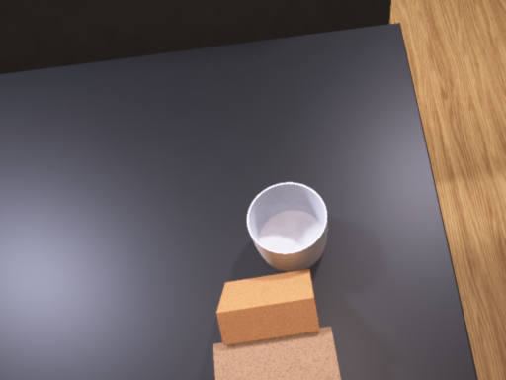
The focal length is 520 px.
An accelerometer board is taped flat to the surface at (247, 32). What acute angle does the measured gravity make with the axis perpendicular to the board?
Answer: 90 deg
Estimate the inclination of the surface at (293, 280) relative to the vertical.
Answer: 42 deg
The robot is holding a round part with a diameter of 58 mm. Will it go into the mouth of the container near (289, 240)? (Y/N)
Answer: Y
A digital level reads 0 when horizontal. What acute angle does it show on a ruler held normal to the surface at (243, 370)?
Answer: 90 deg
